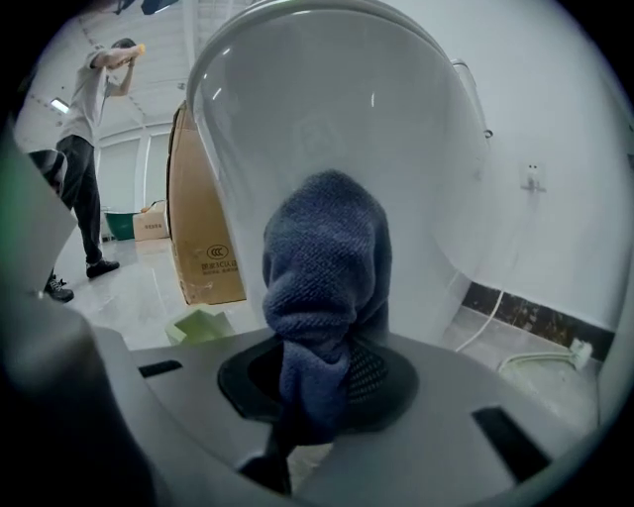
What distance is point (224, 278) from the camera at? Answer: 0.416m
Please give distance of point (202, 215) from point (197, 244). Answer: 0.084m
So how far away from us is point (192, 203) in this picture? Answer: 0.334m
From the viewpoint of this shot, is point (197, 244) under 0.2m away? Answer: no
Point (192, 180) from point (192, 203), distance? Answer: 0.065m
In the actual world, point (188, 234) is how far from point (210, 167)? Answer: 0.198m
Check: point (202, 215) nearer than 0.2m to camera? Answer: no
